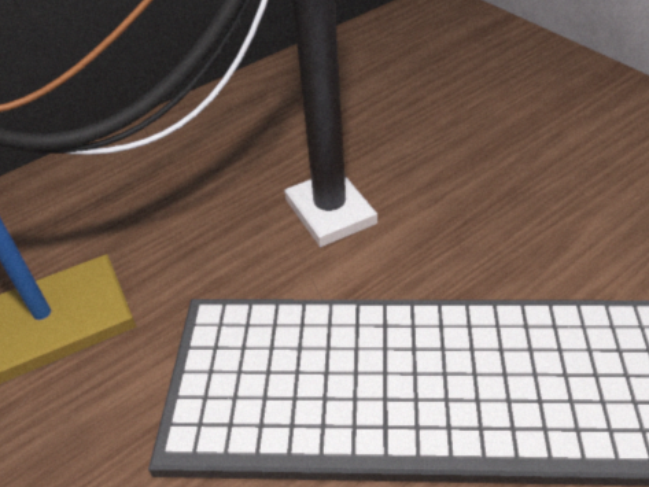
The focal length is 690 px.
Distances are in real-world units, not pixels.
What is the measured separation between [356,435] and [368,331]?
7.6 centimetres

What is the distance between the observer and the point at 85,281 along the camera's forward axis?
0.518 m

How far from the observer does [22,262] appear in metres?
0.461

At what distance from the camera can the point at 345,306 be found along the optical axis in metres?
0.483

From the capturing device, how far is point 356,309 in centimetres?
48.4

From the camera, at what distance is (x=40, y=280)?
522mm

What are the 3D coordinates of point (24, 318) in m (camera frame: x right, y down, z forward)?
(-0.214, 0.054, 0.497)

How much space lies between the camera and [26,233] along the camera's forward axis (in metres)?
0.581

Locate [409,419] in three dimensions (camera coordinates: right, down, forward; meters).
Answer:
(0.052, 0.107, 0.419)

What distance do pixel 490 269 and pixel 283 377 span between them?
183 mm

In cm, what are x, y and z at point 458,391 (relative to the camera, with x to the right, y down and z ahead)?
(8.5, 9.3, 43.0)

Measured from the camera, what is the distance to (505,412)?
16.46 inches

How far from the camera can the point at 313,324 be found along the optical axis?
0.475 m

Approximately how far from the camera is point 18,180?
0.631 m
